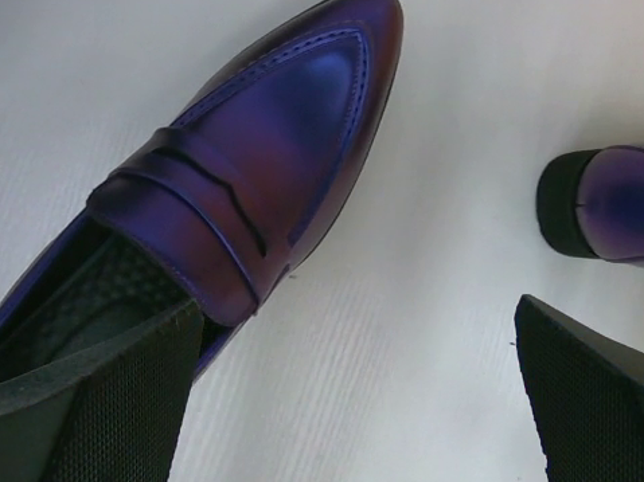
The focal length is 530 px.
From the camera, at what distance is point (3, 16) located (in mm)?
274

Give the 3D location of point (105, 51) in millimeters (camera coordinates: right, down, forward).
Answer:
(-114, -100, 285)

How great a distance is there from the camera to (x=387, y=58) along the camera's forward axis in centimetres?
27.0

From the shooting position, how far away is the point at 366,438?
1.076ft

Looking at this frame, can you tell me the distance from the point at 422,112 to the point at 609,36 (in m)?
0.154

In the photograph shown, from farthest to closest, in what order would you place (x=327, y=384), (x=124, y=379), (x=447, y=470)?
(x=447, y=470), (x=327, y=384), (x=124, y=379)

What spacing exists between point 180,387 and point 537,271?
28.2cm

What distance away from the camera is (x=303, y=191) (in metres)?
0.256

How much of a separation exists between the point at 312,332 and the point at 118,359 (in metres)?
0.220

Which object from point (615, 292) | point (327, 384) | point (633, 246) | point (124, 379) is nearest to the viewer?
point (124, 379)

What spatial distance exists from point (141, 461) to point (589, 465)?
90 mm

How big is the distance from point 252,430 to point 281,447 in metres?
0.021

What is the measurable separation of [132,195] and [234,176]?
42 millimetres

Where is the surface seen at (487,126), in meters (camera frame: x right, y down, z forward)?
(0.107, -0.074, 0.335)

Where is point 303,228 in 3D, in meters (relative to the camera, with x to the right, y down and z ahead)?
(-0.009, -0.006, 0.260)

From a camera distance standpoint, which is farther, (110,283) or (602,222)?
(602,222)

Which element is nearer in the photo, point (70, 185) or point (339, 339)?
point (70, 185)

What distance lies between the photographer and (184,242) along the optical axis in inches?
8.21

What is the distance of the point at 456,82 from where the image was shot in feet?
1.080

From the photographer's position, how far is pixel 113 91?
0.287m

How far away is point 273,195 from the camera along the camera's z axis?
243 mm

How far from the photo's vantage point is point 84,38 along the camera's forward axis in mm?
282

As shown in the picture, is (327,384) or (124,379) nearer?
(124,379)
